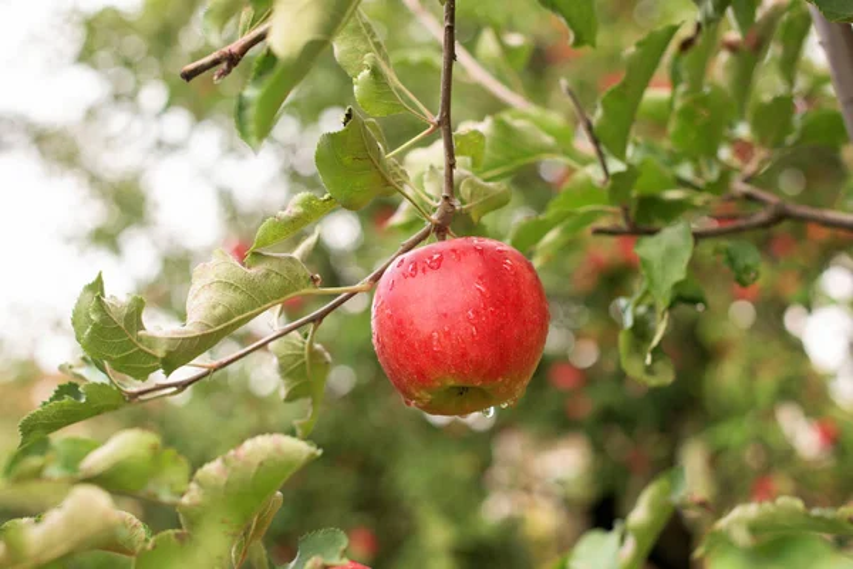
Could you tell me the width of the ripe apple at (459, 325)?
About 3.0 inches

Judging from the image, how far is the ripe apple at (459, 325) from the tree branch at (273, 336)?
About 3.2 inches

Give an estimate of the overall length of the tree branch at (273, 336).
About 5.8 inches

